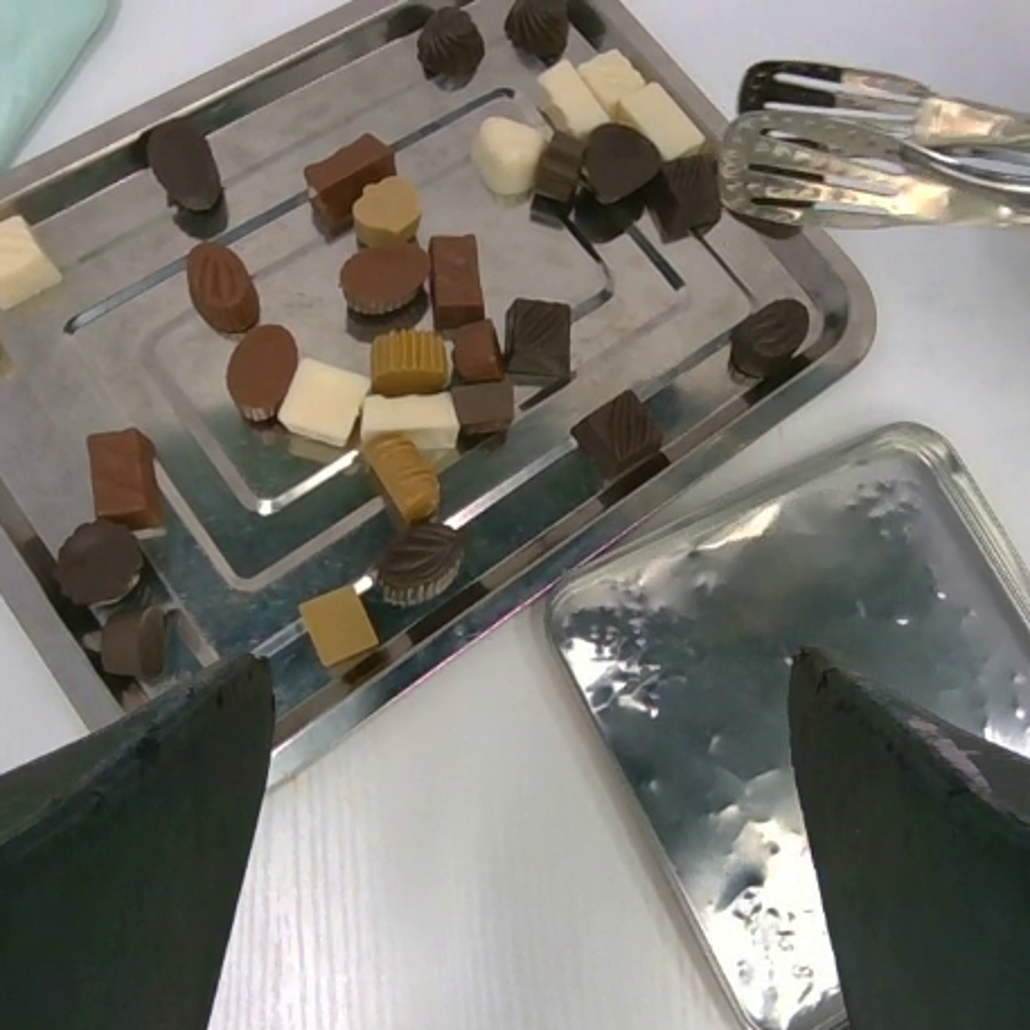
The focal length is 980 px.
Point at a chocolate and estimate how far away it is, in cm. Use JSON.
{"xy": [129, 505], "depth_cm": 34.1}
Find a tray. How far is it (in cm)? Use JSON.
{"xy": [276, 535], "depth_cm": 35.9}
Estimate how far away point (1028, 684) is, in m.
0.375
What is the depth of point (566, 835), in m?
0.343
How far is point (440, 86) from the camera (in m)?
0.425
